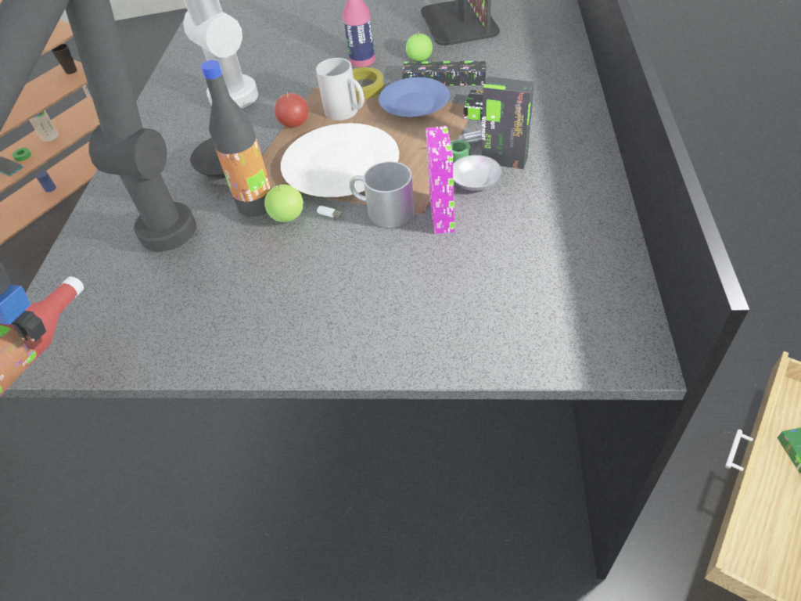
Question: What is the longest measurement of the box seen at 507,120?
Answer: 0.17m

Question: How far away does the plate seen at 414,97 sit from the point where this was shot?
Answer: 1.46m

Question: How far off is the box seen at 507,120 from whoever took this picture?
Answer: 1.20m

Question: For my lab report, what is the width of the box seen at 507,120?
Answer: 0.09m

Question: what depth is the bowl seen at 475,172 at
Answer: 1.27m

